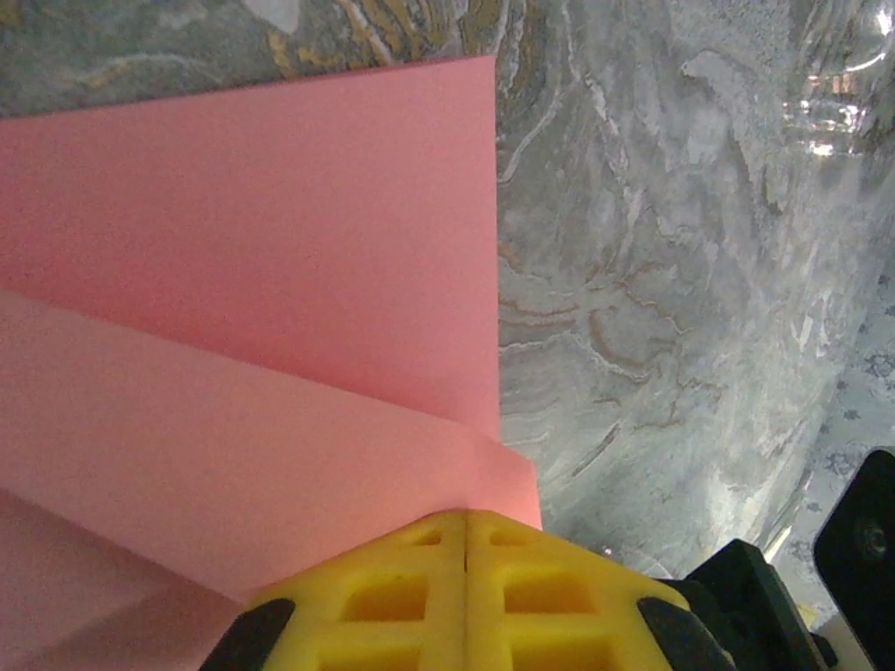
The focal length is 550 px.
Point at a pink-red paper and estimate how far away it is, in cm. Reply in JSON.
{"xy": [216, 255], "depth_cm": 6.1}
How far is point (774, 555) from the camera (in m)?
0.618
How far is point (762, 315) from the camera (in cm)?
24.5
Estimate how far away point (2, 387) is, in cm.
4.5
